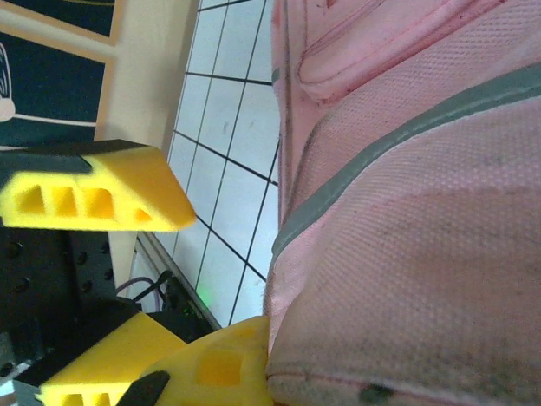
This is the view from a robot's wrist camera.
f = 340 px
Can you estimate how far point [150, 210] is from point [111, 123]? Answer in cm.
Answer: Taking depth into account, point [111, 123] and point [150, 210] are 59.1 cm apart.
Can you estimate how far point [283, 390] is from point [172, 75]? Answer in cm.
Answer: Taking depth into account, point [172, 75] and point [283, 390] are 67.5 cm apart.
Can you estimate how far point [180, 81] is from point [198, 26]? Answer in cm.
Answer: Taking depth into account, point [198, 26] and point [180, 81] are 9.4 cm apart.
